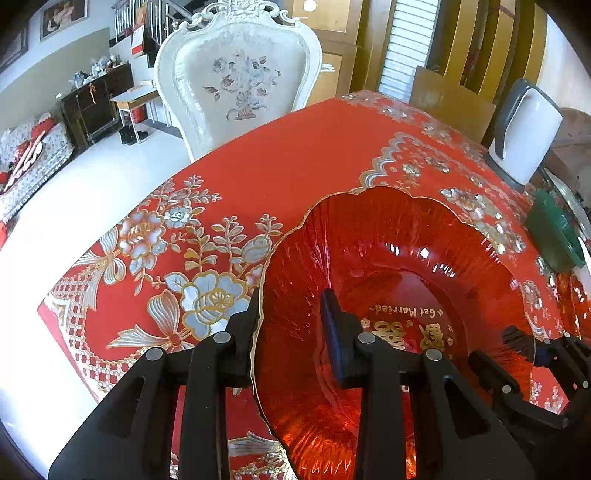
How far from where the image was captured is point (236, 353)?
0.074 m

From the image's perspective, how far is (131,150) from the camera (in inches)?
64.79

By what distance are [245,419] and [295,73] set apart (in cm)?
76.9

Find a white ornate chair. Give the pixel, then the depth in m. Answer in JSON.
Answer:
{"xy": [240, 81], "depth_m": 0.514}

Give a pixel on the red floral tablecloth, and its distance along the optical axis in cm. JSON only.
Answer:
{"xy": [295, 154], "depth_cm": 25.9}

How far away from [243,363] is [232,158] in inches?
9.14

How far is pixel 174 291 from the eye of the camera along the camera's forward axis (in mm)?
145

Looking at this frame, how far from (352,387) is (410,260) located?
0.412ft

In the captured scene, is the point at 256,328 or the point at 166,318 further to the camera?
the point at 166,318

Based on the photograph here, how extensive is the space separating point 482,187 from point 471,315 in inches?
10.78

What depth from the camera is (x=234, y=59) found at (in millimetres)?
458

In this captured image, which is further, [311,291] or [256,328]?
[311,291]

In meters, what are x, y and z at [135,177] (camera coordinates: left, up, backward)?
(1.204, 0.498, -1.396)

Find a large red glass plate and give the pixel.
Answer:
[399, 258]

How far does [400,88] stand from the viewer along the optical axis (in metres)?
0.783

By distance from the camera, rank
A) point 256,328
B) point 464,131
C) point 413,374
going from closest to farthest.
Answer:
point 413,374 < point 256,328 < point 464,131

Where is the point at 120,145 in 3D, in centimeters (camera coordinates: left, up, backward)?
(180.6, 101.7, -173.0)

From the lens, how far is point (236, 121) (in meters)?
0.599

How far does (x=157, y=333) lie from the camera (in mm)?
124

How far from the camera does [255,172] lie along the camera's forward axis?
23.2cm
